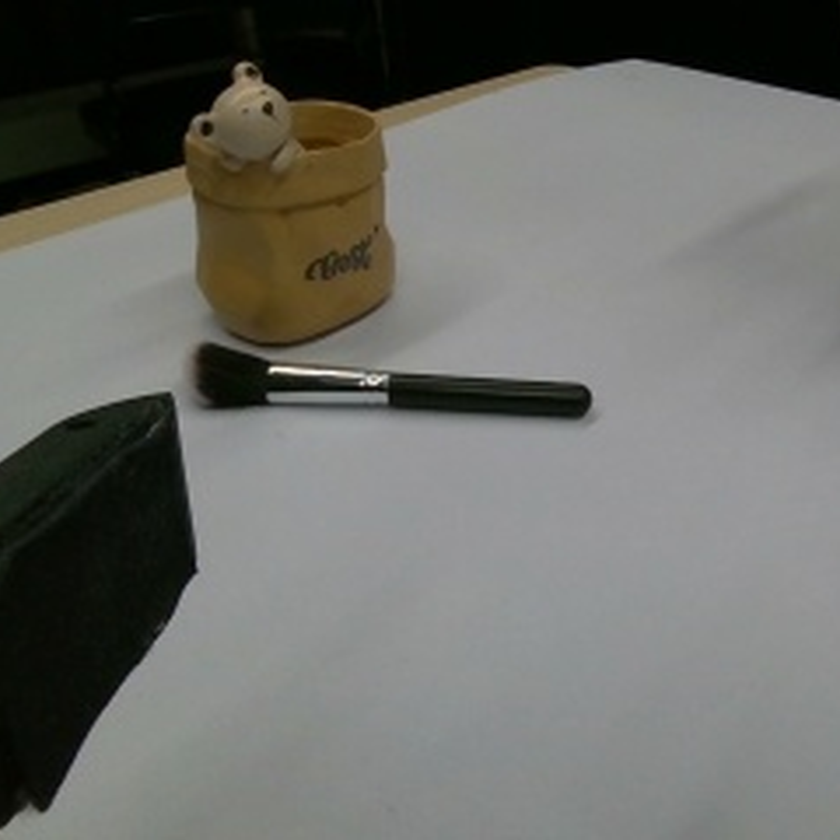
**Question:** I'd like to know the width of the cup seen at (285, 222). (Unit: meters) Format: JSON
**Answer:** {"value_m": 0.072}

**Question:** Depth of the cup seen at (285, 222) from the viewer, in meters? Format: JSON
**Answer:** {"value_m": 0.286}

